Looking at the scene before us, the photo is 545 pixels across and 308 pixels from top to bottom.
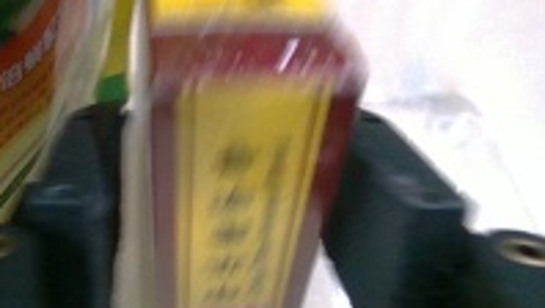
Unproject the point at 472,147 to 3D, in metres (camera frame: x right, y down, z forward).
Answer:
(0.070, -0.003, 0.233)

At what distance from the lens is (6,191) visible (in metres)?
0.09

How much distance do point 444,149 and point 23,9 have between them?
181 mm

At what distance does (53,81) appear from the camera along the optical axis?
0.08 metres

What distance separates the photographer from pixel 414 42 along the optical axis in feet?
0.72

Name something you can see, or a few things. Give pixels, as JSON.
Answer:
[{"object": "narrow yellow-and-red box", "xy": [238, 158]}, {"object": "clear plastic tub", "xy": [543, 50]}]

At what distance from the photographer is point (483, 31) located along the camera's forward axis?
21.8 centimetres

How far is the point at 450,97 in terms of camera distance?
0.24 metres

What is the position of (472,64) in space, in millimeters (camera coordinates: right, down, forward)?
(70, -33, 229)

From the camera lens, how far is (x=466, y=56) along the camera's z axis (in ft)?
0.74

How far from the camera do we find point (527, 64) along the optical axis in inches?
8.47

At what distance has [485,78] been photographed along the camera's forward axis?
0.23m
